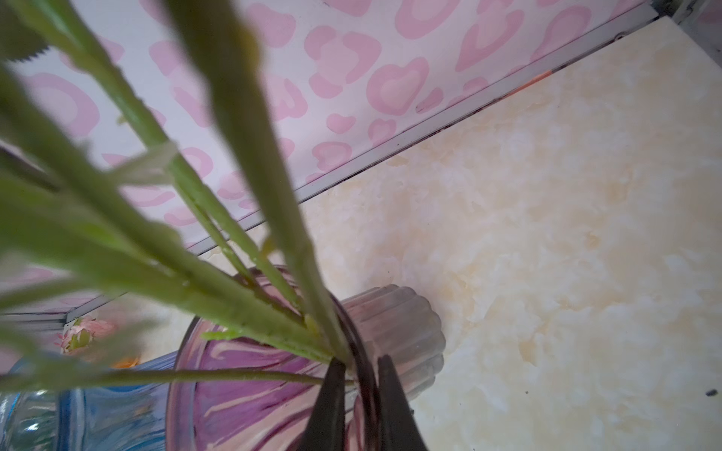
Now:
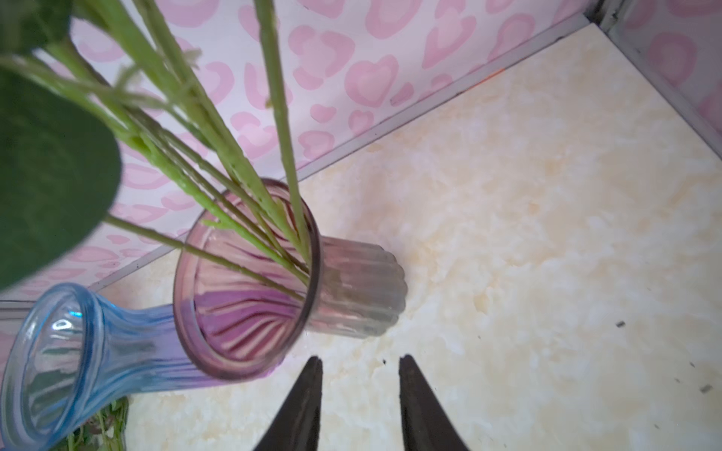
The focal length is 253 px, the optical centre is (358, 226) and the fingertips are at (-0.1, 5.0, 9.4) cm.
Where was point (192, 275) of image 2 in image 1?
[192, 388]
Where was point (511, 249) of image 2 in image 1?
[565, 289]
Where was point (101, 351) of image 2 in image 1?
[80, 444]
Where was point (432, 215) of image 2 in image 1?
[467, 243]
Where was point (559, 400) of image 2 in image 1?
out of view
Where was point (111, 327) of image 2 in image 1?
[95, 407]
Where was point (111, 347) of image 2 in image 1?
[93, 438]
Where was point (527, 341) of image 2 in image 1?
[587, 402]
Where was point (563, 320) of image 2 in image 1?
[634, 381]
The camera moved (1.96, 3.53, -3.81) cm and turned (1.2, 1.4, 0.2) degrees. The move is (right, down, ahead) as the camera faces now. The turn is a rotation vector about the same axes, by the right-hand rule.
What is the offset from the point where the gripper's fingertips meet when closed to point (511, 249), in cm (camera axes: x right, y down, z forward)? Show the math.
In image 1: (565, 289)
Lens distortion: small
With the camera's turn undone = (565, 289) rotated by (-1.2, -1.4, -0.2) degrees = (556, 293)
Disparity in x = 556 - 511 = 45 px
Pixels from centre = 556 - 358 = 198 px
Depth = (focal length × move right - pixels from centre × move ahead) / disparity = (253 × 1.96 - 198 × (-3.81)) / 45 = (495.88 - (-754.38)) / 45 = 1250.26 / 45 = 27.8 cm
Right of the camera = (x - centre x) × depth / focal length = (511 - 358) × 27.8 / 253 = 16.8 cm
Down from the camera = (y - centre y) × depth / focal length = (249 - 226) × 27.8 / 253 = 2.5 cm
Offset = (right, down, depth) - fingertips = (16.8, 2.5, 27.8) - (-0.1, 5.0, 9.4) = (16.9, -2.5, 18.4) cm
Would closing now pinch that exact spot? no
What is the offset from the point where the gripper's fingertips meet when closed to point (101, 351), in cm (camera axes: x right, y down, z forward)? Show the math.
In image 1: (80, 444)
Lens distortion: small
With the camera's turn undone = (80, 444) rotated by (-1.2, -1.4, -0.2) degrees = (61, 461)
Disparity in y = 461 - 351 = 110 px
Pixels from centre = 461 - 226 = 235 px
Depth = (focal length × move down - pixels from centre × move ahead) / disparity = (253 × 3.53 - 235 × (-3.81)) / 110 = (893.09 - (-895.35)) / 110 = 1788.44 / 110 = 16.3 cm
Right of the camera ≈ -16.7 cm
Down from the camera ≈ 7.6 cm
Offset = (right, down, depth) - fingertips = (-16.7, 7.6, 16.3) - (-0.1, 5.0, 9.4) = (-16.6, 2.6, 6.9) cm
Would closing now pinch that exact spot? no
